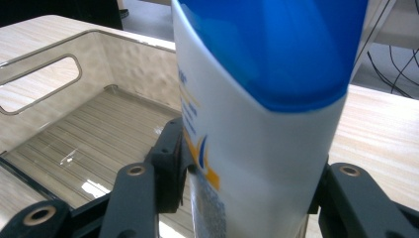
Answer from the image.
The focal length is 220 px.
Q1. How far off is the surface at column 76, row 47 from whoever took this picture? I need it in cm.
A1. about 23.4 cm

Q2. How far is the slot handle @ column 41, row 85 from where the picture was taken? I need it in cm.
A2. about 29.6 cm

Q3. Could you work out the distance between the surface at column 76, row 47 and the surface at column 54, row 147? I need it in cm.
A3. about 10.8 cm

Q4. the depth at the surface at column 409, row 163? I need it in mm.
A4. about 210 mm

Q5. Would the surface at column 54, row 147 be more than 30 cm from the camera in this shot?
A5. no

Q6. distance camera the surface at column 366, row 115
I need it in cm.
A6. about 26.1 cm

